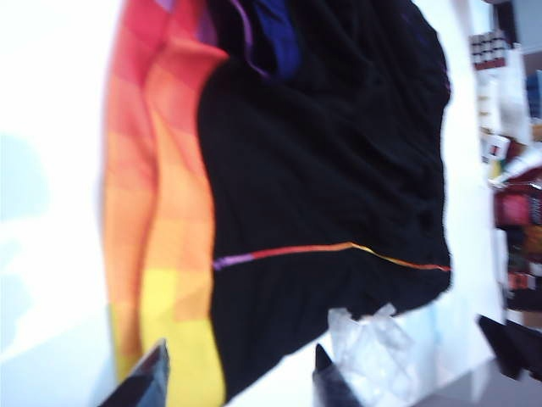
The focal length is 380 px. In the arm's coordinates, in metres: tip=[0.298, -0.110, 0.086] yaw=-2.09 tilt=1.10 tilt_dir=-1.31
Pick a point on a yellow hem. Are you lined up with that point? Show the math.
Yellow hem: at (170, 322)
Where the gripper would land if lowered vertically: (92, 329)
Error right in the picture: about 0.027 m
Error up in the picture: about 0.001 m
Picture right, in the arm's axes = (cos(yaw), sin(yaw)) = (cos(-2.09), sin(-2.09)) = (-0.496, -0.868)
Picture up, in the arm's axes = (-sin(yaw), cos(yaw)) = (0.868, -0.496)
Move = error right * picture right + error up * picture up = 0.027 * (-0.496, -0.868) + 0.001 * (0.868, -0.496) = (-0.013, -0.024) m
Goal = tip + move = (0.298, -0.110) + (-0.013, -0.024) = (0.285, -0.134) m
Distance to move = sqrt((-0.013)^2 + (-0.024)^2) = 0.027 m
Lined up (within 0.02 m)? 0.027 >= 0.02, so no
